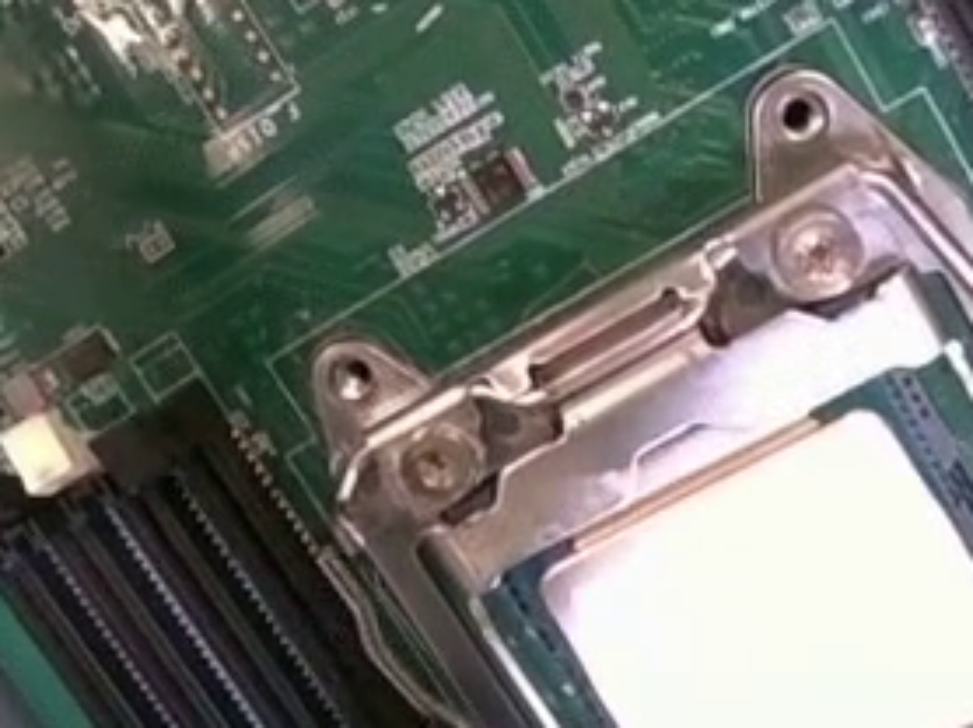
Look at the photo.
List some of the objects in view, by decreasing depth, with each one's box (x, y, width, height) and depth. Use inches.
silver screw: [399, 427, 84, 73]; 6.1 in
silver screw: [774, 210, 94, 91]; 5.5 in

